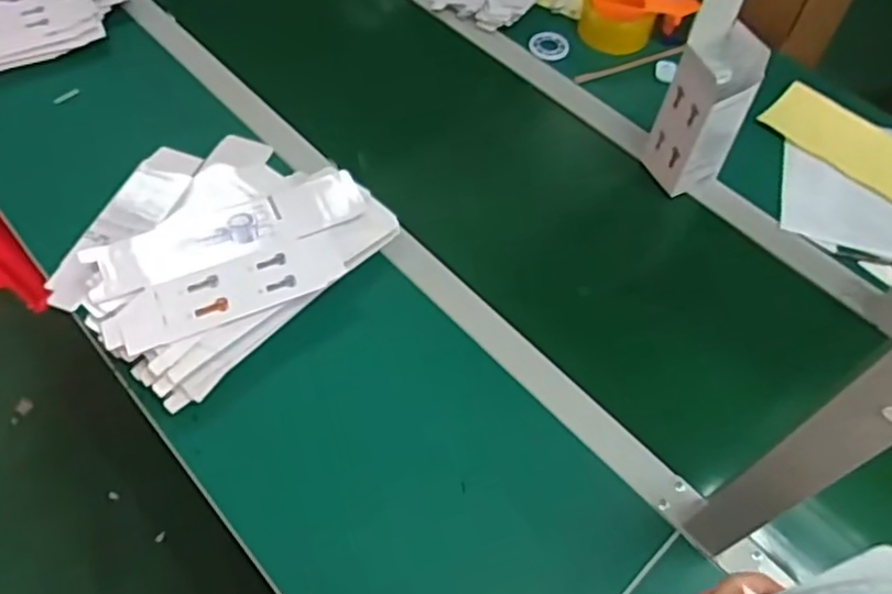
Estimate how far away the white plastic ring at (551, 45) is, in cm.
102.7
